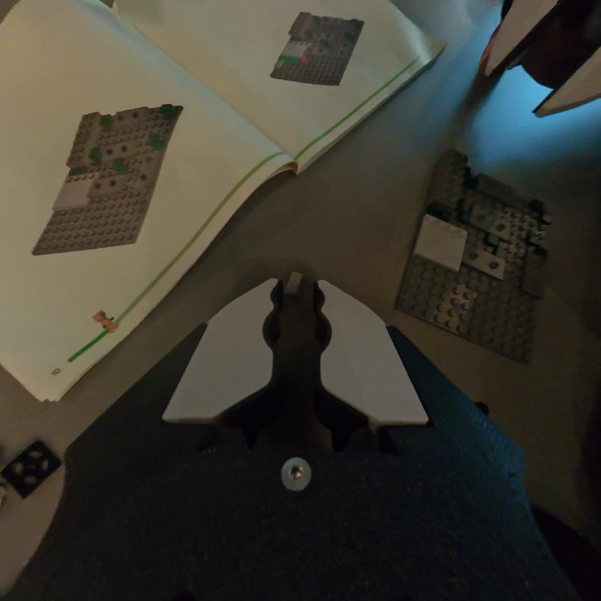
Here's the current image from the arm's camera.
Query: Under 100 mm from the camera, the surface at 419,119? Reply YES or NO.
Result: NO
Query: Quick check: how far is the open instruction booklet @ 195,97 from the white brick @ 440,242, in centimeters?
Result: approximately 18 cm
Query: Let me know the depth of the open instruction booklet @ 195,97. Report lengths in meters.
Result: approximately 0.15 m
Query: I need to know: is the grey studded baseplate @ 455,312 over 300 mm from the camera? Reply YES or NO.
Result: NO
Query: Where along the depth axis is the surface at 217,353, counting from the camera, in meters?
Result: approximately 0.08 m
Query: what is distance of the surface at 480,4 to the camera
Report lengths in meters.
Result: approximately 0.25 m
